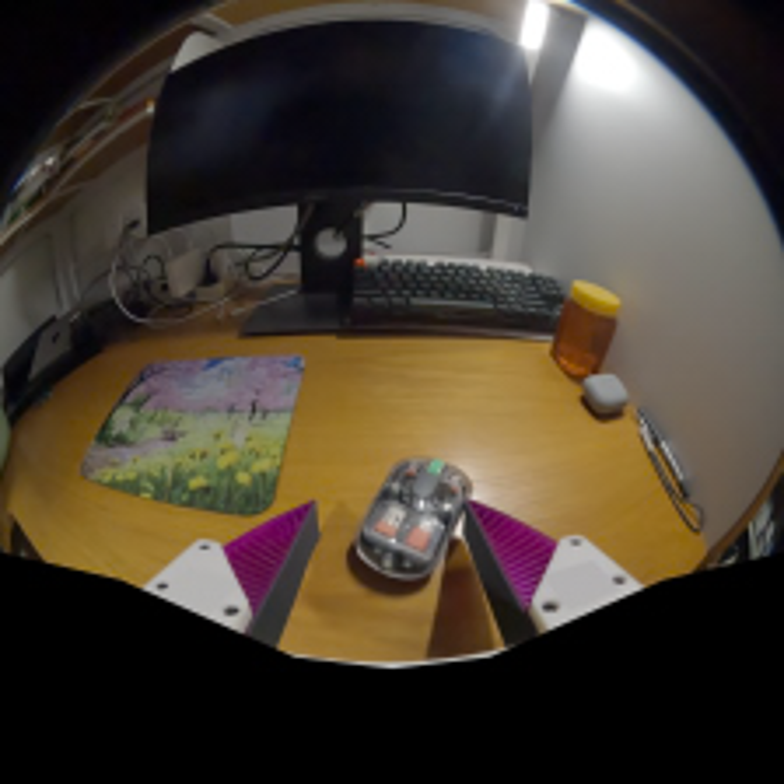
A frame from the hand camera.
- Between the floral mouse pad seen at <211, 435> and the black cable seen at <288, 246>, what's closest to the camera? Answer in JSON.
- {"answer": "floral mouse pad"}
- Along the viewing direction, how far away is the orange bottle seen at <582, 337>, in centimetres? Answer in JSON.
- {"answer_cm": 33.3}
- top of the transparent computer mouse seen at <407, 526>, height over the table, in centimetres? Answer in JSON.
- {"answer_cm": 5.1}
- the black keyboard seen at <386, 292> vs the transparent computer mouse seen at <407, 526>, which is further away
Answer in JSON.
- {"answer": "black keyboard"}
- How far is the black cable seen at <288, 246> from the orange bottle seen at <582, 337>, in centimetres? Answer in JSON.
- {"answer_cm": 46.0}
